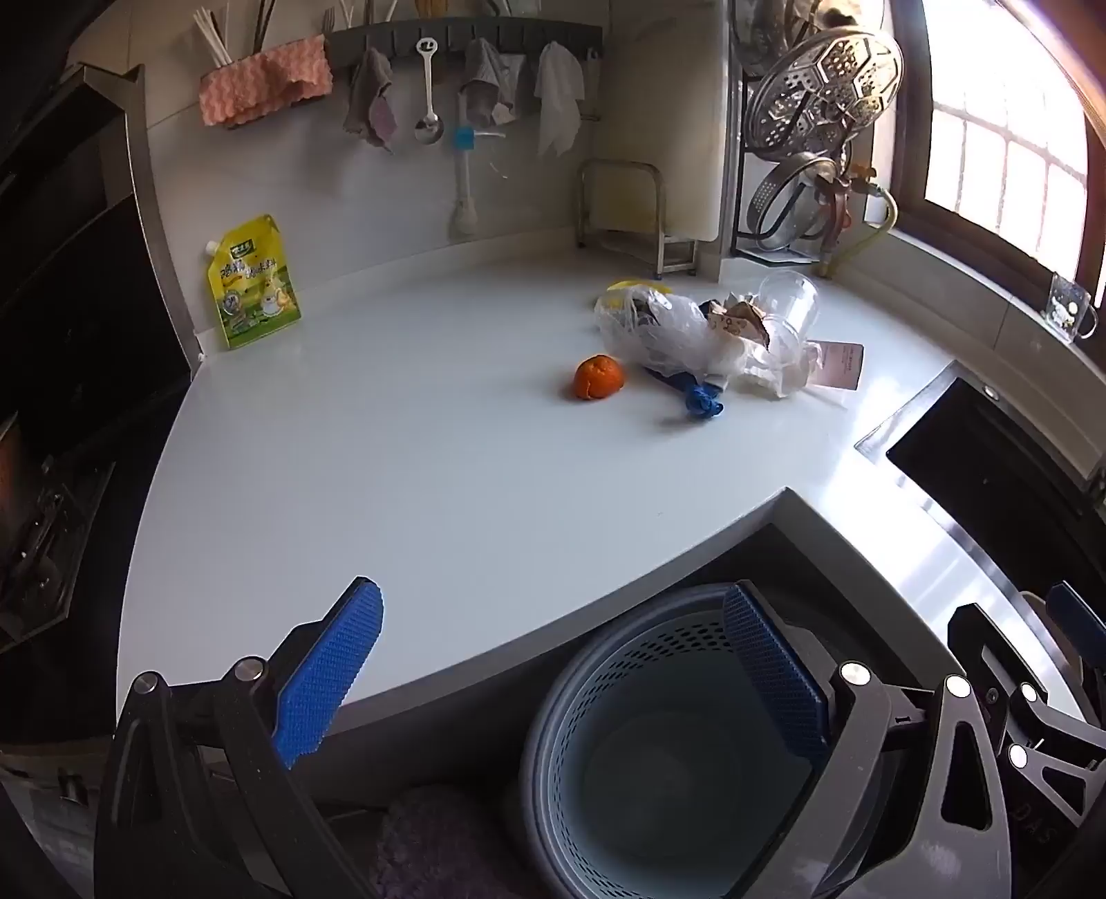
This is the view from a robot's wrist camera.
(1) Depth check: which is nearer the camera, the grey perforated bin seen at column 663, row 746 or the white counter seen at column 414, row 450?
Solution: The white counter.
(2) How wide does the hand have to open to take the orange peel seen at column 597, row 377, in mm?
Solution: 45 mm.
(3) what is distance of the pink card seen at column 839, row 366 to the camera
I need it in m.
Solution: 0.325 m.
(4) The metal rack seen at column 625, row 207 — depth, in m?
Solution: 0.550 m.
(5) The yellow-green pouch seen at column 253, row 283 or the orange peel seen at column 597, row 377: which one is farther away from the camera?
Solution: The yellow-green pouch.
